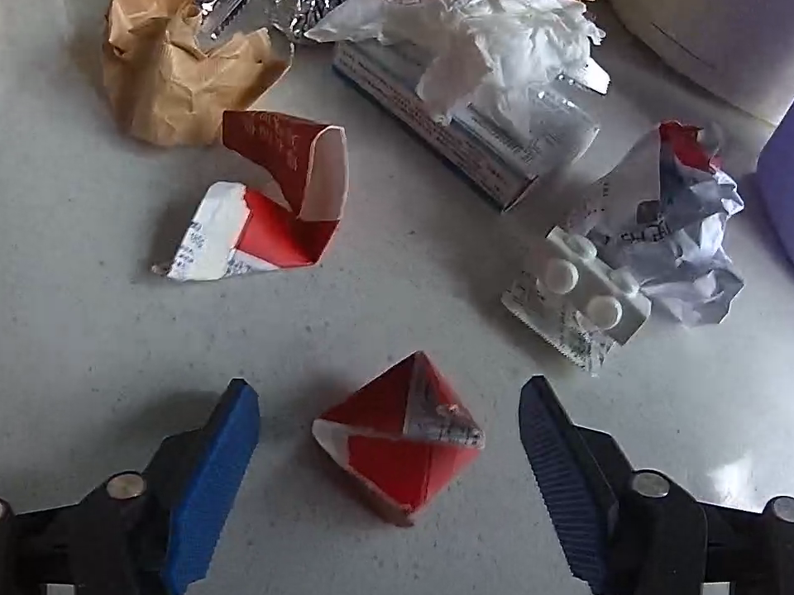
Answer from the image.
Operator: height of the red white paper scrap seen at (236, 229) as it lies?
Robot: 3.5 centimetres
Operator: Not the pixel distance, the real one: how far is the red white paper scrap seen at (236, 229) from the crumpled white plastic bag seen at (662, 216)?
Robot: 13.1 centimetres
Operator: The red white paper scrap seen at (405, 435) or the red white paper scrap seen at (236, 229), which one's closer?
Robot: the red white paper scrap seen at (405, 435)
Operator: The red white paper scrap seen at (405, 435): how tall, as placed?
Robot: 1.5 centimetres
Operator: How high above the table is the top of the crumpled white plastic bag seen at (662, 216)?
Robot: 5.9 centimetres
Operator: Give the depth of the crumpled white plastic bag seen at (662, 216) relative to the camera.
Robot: 14.4 centimetres
